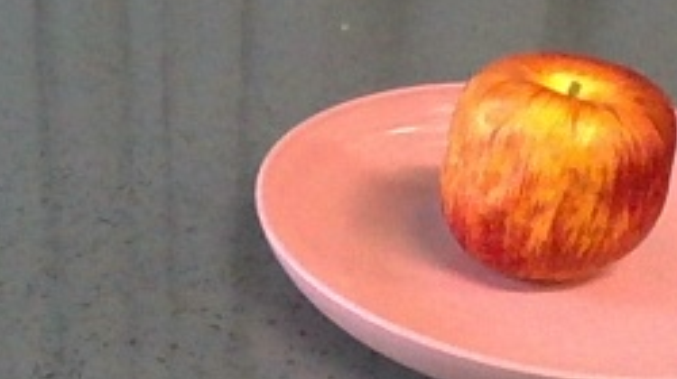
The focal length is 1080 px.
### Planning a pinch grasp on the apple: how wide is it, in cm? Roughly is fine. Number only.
7

